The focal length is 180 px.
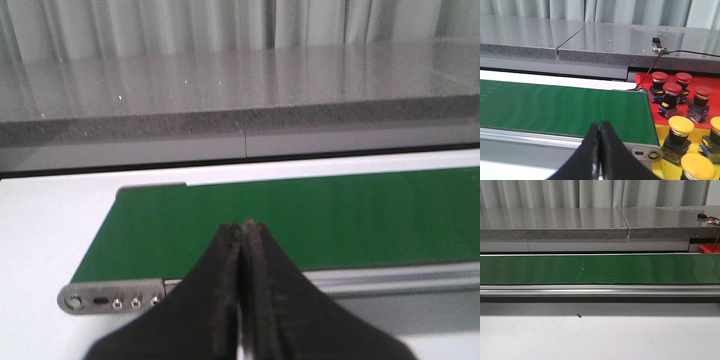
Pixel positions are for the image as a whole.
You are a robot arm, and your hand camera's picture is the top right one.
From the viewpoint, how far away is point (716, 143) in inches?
12.02

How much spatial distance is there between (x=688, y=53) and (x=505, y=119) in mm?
528

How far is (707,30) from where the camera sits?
0.970 m

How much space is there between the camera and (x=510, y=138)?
0.280 m

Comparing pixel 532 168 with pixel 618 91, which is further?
pixel 618 91

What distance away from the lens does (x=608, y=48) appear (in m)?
0.592

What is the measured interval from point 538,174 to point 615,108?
16.5cm

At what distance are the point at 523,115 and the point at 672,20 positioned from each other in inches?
42.47

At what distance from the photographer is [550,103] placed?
1.129ft

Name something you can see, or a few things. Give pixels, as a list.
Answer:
- red tray [640, 77]
- yellow tray [663, 136]

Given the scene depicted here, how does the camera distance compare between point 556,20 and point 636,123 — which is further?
point 556,20

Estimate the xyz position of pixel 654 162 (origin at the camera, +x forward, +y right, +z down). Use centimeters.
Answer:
(27.2, 8.1, 11.2)

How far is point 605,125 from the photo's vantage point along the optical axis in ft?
0.348

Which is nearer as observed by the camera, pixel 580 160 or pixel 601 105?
pixel 580 160

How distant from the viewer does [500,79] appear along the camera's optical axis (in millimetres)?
584

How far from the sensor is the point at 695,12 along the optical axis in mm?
1043

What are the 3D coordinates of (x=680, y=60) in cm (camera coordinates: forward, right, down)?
(53.1, 23.4, -7.3)

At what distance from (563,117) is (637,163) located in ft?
0.821
